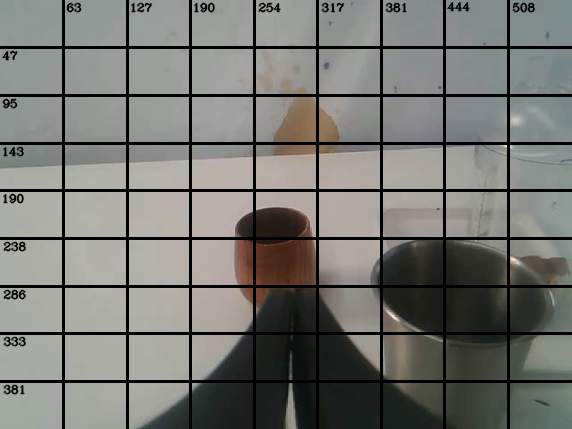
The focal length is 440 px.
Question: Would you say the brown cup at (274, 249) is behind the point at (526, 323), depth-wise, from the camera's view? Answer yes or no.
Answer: Yes

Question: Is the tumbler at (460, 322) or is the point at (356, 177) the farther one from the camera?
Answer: point at (356, 177)

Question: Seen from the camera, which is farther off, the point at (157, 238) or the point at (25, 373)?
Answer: point at (157, 238)

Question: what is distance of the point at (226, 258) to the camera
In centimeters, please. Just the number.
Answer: 48.0

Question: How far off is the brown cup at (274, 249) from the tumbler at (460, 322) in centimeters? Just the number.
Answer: 14.8

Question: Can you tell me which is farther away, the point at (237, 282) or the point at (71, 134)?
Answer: point at (71, 134)

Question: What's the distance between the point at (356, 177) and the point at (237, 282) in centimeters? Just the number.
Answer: 27.9

